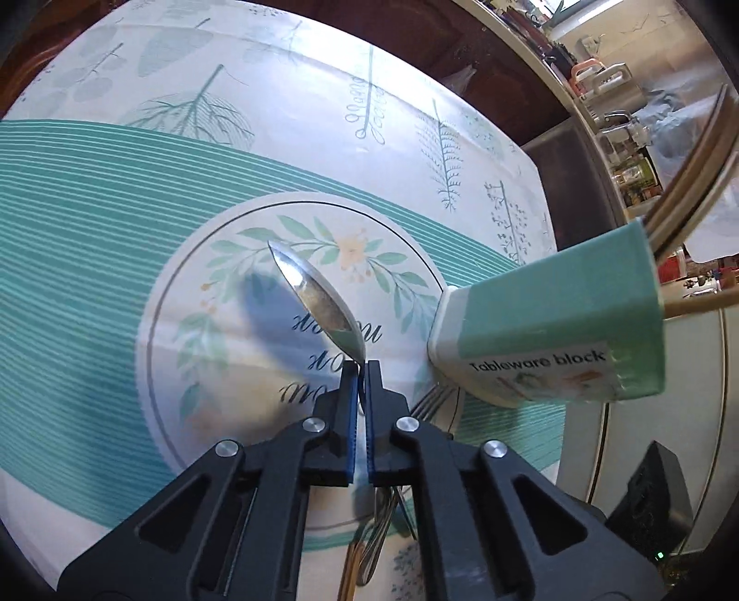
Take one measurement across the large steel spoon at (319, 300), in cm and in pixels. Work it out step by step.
Real size ≈ 1.4 cm
Edges: (307, 310), (334, 290)
Size in pixels = √((334 - 307)² + (310 - 290)²) = 34 px
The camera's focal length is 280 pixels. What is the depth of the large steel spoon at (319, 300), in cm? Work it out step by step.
Distance from the camera = focal length × real size / size in pixels = 280 × 1.4 / 34 = 11.5 cm
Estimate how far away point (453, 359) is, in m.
0.15
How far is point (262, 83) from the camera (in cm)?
12.8
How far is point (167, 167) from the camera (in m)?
0.10
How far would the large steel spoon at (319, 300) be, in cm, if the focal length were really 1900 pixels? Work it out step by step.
Distance from the camera = focal length × real size / size in pixels = 1900 × 1.4 / 34 = 78.2 cm
